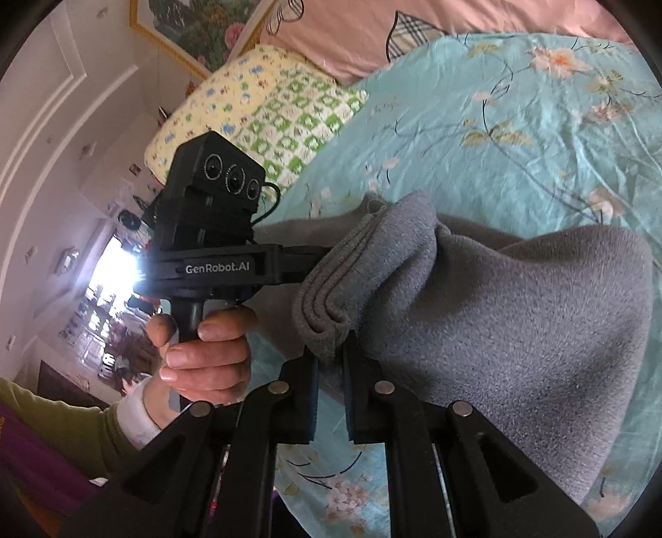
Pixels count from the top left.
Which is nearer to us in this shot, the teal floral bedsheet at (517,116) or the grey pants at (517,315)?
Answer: the grey pants
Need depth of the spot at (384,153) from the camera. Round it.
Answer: about 32 cm
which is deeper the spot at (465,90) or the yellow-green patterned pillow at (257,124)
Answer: the yellow-green patterned pillow at (257,124)
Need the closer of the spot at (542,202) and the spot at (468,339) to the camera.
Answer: the spot at (468,339)
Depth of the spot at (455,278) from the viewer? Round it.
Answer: about 11 cm
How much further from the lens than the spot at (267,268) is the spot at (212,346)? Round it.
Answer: about 4 cm
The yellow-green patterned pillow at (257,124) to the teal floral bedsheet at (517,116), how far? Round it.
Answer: about 53 cm
